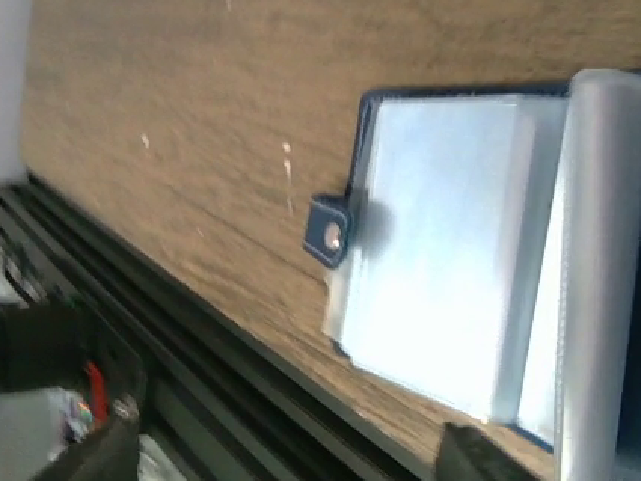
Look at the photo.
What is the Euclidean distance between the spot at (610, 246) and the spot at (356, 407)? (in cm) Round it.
13 cm
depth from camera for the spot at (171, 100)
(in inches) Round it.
13 in
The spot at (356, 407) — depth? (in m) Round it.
0.23 m
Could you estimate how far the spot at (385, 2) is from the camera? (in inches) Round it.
9 in
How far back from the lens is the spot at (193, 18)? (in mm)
325 mm
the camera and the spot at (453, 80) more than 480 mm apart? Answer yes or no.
no
